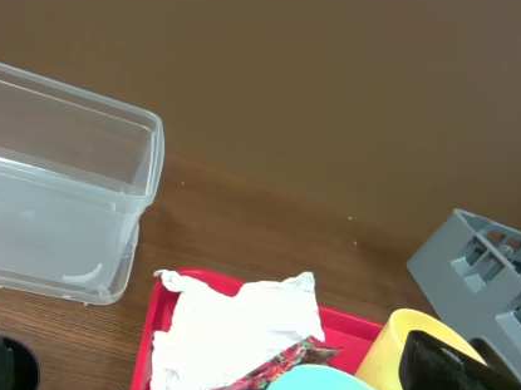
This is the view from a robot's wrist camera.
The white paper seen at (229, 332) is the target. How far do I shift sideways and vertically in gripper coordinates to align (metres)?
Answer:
right 0.018 and down 0.154
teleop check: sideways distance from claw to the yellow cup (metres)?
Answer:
right 0.122
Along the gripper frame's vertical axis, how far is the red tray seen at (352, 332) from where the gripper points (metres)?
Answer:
down 0.214
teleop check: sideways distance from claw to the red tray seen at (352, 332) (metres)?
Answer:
right 0.143
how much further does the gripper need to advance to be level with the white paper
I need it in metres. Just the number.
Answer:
0.171
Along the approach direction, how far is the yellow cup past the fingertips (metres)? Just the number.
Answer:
0.137
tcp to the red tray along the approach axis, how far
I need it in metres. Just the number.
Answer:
0.235
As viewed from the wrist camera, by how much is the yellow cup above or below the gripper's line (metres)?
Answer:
down 0.159
